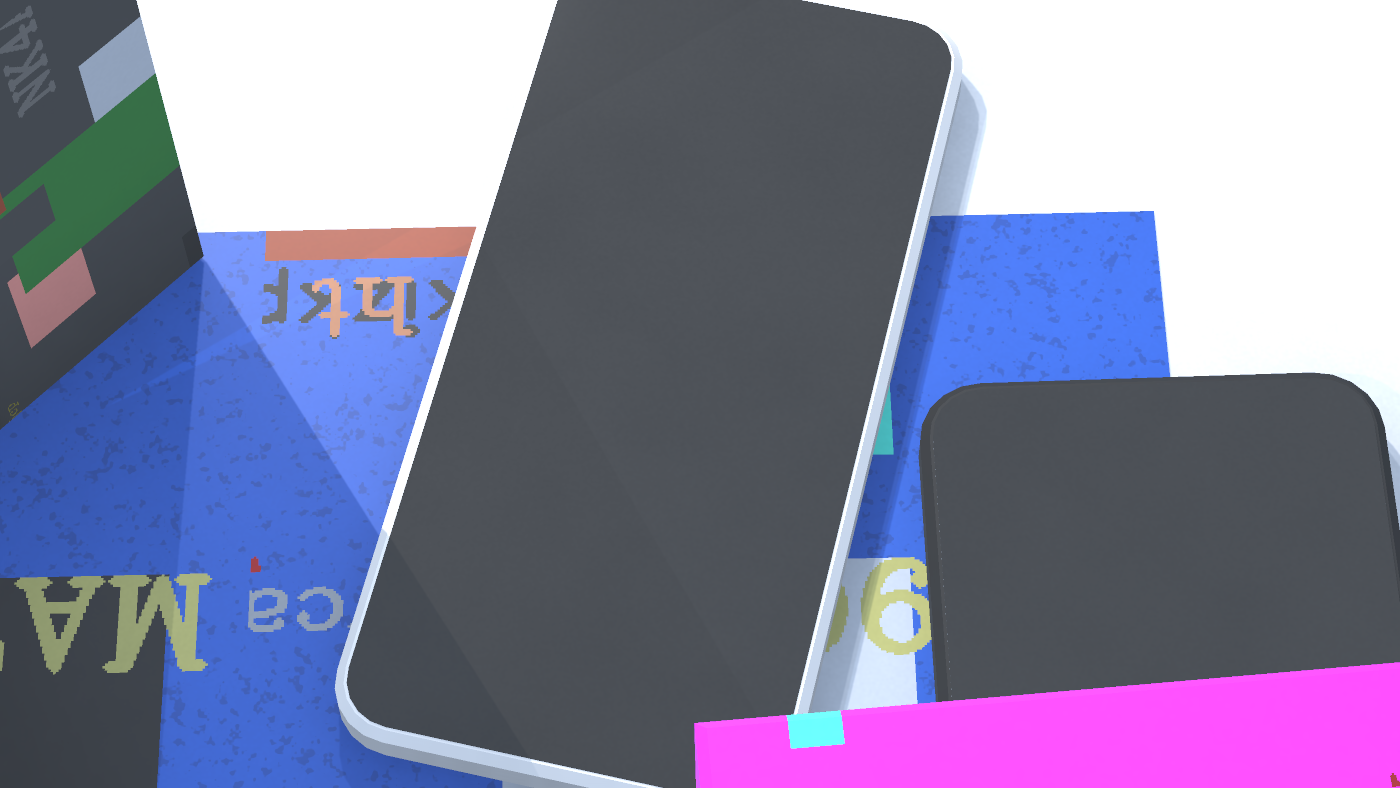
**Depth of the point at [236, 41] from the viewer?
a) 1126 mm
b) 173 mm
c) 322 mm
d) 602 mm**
d)

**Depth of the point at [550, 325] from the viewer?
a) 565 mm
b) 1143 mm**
a)

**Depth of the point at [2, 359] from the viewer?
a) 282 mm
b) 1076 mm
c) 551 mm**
c)

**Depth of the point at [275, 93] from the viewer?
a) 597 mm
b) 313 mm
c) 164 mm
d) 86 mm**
a)

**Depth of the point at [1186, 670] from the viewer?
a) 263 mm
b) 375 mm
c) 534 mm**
c)

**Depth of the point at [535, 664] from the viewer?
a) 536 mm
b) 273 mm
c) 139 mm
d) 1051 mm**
a)

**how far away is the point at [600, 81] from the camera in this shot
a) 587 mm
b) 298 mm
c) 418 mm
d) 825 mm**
a)

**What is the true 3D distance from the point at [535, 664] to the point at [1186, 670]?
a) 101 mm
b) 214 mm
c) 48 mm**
a)

